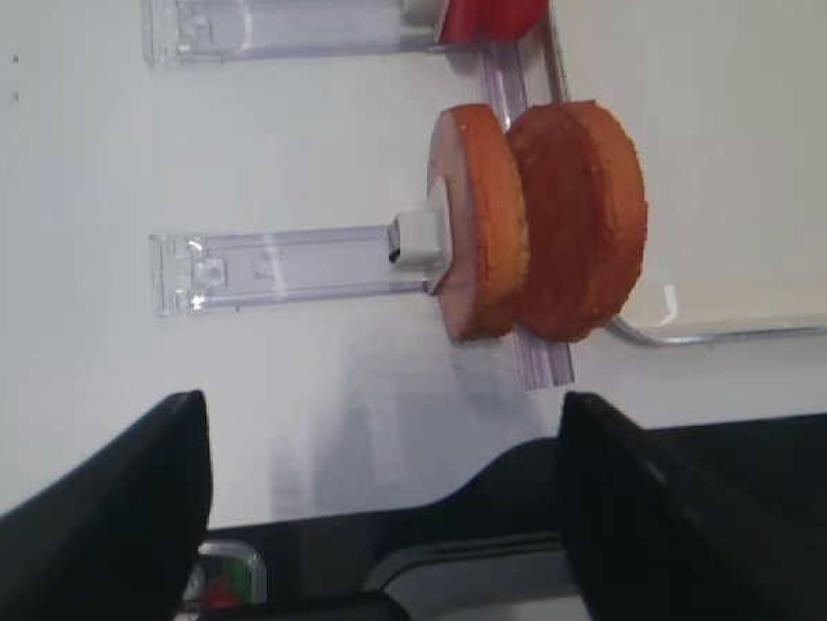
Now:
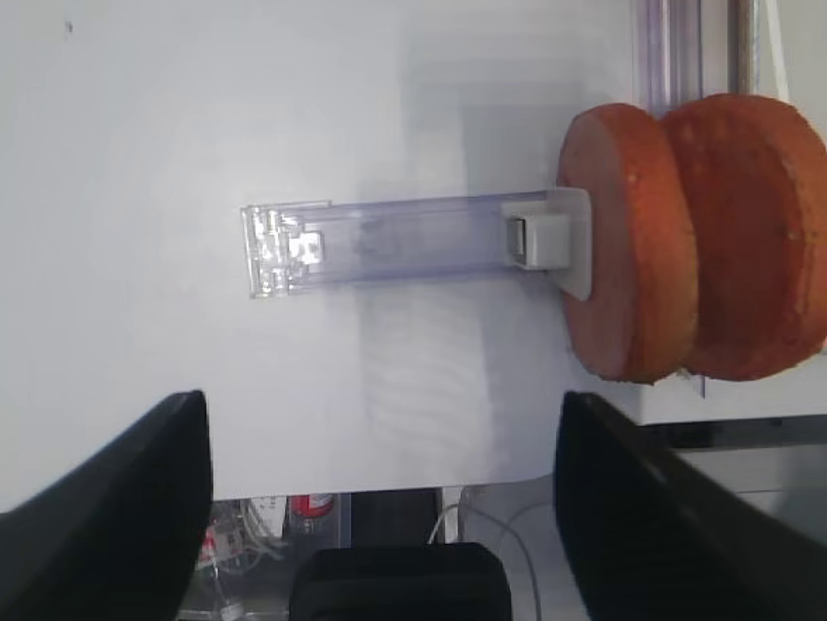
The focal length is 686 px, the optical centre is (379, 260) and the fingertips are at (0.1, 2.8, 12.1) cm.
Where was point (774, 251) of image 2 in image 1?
[584, 188]
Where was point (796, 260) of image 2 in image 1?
[600, 186]
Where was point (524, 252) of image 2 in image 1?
[399, 246]
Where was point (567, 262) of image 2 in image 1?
[435, 249]
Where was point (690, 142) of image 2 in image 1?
[522, 147]
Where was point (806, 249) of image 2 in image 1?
[605, 174]
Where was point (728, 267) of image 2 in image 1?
[554, 226]
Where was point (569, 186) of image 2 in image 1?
[432, 189]
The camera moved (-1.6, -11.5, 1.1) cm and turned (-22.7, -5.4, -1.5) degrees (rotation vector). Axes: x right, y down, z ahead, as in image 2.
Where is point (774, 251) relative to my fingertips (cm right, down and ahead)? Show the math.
Same point in image 1: (584, 188)
Lens distortion: small
Without the rotation = (584, 188) rotated by (22.7, 5.4, 1.5) degrees = (697, -117)
Shift in y = -117 - 251 = -368 px
Pixels from centre = -117 - 260 = -377 px
Depth = (focal length * move down - pixels from centre * move ahead) / shift = (686 * (-11.5) - (-377) * 1.1) / (-368) = (-7889 - (-414.7)) / (-368) = -7474.3 / (-368) = 20.3 cm
Right of the camera = (x - centre x) * depth / focal length = (774 - 379) * 20.3 / 686 = 11.7 cm
Down from the camera = (y - centre y) * depth / focal length = (251 - 260) * 20.3 / 686 = -0.3 cm
From the fingertips = (right, down, depth) - fingertips = (11.7, -0.3, 20.3) - (0.1, 2.8, 12.1) = (11.6, -3.1, 8.2) cm
Would closing now pinch that exact spot? no
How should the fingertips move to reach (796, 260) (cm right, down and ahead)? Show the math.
Same point in image 1: (600, 186)
Lens distortion: small
Without the rotation = (600, 186) rotated by (22.7, 5.4, 1.5) degrees = (717, -119)
Shift in y = -119 - 260 = -379 px
Pixels from centre = -119 - 260 = -379 px
Depth = (focal length * move down - pixels from centre * move ahead) / shift = (686 * (-11.5) - (-379) * 1.1) / (-379) = (-7889 - (-416.9)) / (-379) = -7472.1 / (-379) = 19.7 cm
Right of the camera ≈ 11.8 cm
Down from the camera ≈ 0.0 cm
From the fingertips = (right, down, depth) - fingertips = (11.8, 0.0, 19.7) - (0.1, 2.8, 12.1) = (11.7, -2.8, 7.6) cm
Would closing now pinch that exact spot? no
